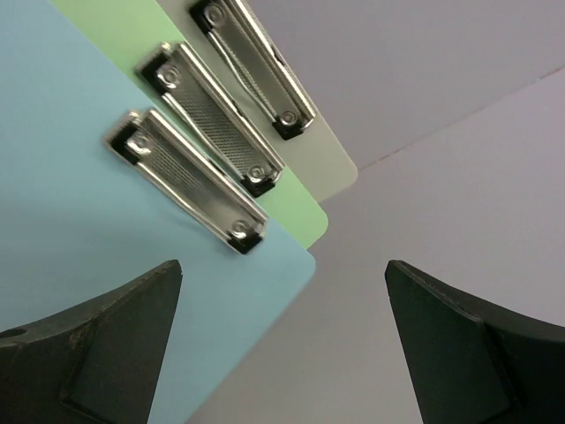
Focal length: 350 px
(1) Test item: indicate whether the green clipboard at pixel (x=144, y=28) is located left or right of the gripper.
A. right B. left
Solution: B.
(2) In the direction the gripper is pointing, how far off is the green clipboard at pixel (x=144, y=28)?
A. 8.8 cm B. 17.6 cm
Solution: A.
